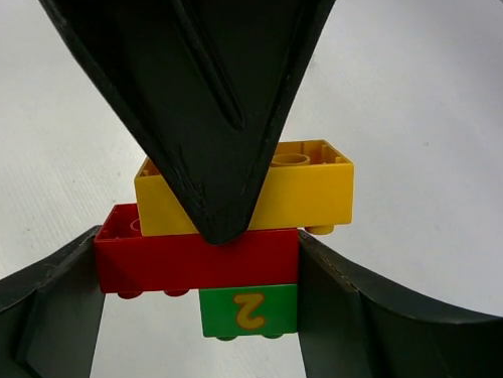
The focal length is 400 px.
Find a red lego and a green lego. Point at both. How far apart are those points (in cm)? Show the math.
Red lego: at (136, 263), depth ~ 12.2 cm
Green lego: at (245, 310), depth ~ 12.6 cm
Gap in the image plane ~ 3.8 cm
Depth gap = 12.6 - 12.2 = 0.4 cm
Distance = sqrt(gap in the image plane**2 + depth gap**2) = sqrt(3.8**2 + 0.4**2) = 3.8 cm
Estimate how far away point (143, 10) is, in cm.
7.7
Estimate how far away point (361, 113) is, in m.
0.390
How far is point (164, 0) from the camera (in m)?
0.077
